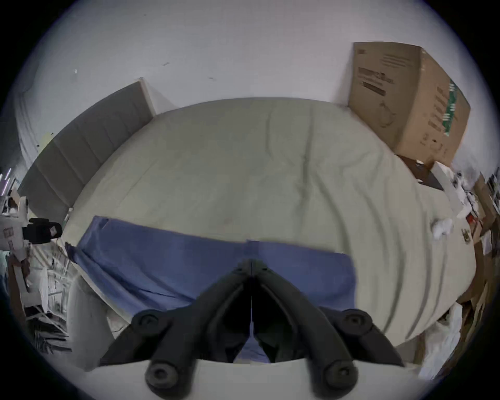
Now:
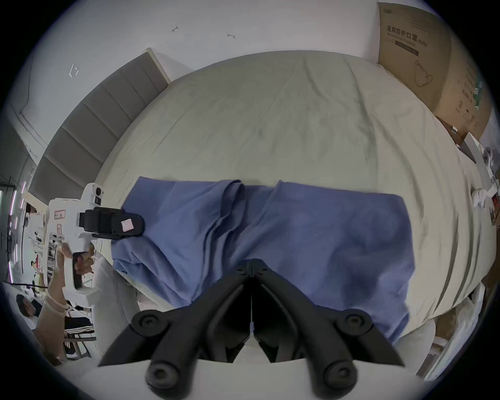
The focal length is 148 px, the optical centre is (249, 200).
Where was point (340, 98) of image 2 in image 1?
[288, 154]
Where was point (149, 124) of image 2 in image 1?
[129, 160]
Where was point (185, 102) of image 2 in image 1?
[160, 146]
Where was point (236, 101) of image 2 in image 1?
[199, 155]
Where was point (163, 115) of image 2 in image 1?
[141, 154]
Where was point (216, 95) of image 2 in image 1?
[186, 144]
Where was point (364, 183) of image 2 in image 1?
[284, 238]
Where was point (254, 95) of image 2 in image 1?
[214, 150]
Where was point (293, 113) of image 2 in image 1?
[239, 172]
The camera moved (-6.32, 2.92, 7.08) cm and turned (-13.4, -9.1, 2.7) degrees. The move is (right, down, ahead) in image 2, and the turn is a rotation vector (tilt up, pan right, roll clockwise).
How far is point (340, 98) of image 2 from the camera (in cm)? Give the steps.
In image 1: (288, 154)
Lens distortion: too large to triangulate
Depth by eye ≈ 25.5 cm
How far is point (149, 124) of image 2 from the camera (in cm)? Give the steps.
In image 1: (129, 160)
Lens distortion: too large to triangulate
Depth by eye ≈ 45.1 cm
